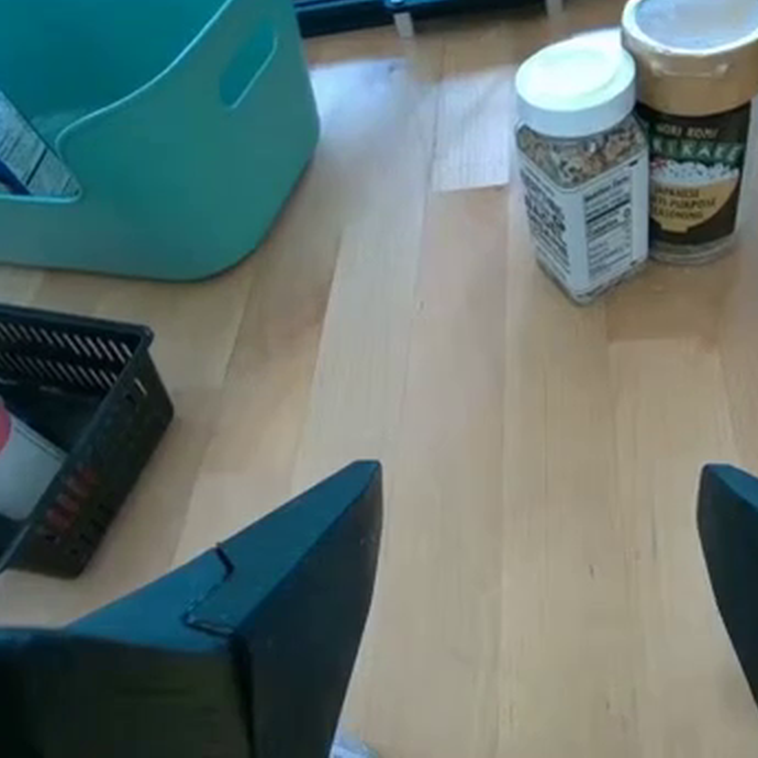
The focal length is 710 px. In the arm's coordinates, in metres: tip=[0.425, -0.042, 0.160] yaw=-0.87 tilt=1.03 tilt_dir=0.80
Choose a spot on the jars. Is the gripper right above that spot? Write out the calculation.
Jars: pixel (644, 130)
Where the gripper would land: (583, 730)
Gap right in the picture ≈ 0.046 m
Gap up in the picture ≈ 0.198 m
Picture right, in the arm's axes = (cos(yaw), sin(yaw)) = (cos(-0.87), sin(-0.87)) = (0.645, -0.764)
Picture up, in the arm's axes = (-sin(yaw), cos(yaw)) = (0.764, 0.645)
Move = gap right · picture right + gap up · picture up = 0.046 · (0.645, -0.764) + 0.198 · (0.764, 0.645) = (0.181, 0.093) m
Goal = tip + move = (0.425, -0.042) + (0.181, 0.093) = (0.606, 0.051) m
Distance to move = √(0.181² + 0.093²) = 0.203 m
Lined up (within 0.02 m)? 0.203 ≥ 0.02, so no
